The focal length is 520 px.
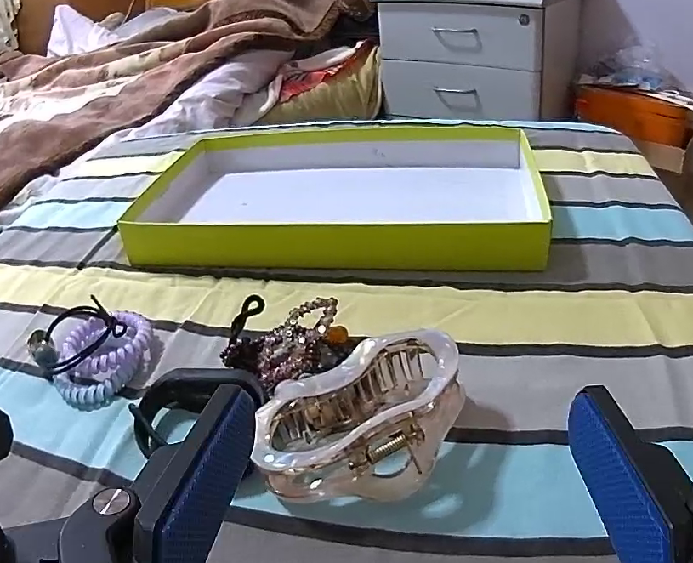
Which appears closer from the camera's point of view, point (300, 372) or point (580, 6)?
point (300, 372)

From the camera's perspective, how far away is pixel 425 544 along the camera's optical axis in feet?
0.56

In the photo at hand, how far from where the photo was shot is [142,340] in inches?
10.27

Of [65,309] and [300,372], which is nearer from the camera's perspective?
[300,372]

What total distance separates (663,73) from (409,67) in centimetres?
69.7

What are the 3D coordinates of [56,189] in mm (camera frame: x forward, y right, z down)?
(491, -311, -93)

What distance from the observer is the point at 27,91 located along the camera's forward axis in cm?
141.4

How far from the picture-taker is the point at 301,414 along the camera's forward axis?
0.648ft

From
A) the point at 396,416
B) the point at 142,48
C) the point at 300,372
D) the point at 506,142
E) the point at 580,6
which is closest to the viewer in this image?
the point at 396,416

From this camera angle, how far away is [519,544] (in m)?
0.16

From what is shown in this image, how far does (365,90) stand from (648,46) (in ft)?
2.61

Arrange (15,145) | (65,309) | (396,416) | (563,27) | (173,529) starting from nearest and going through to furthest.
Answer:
(173,529), (396,416), (65,309), (15,145), (563,27)

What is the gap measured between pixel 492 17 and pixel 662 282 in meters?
0.88

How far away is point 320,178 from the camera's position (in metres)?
0.42

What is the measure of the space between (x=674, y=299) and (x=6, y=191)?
0.79 m

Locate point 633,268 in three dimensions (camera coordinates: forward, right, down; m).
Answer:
(0.280, 0.171, -0.007)

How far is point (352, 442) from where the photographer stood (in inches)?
6.73

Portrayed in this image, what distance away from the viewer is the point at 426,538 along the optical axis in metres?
0.17

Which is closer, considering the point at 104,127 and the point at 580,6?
the point at 104,127

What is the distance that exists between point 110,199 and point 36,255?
0.09 metres

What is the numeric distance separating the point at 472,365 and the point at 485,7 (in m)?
0.96

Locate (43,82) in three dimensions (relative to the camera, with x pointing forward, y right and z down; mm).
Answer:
(1416, -1008, -624)

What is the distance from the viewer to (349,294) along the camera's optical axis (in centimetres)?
29.4
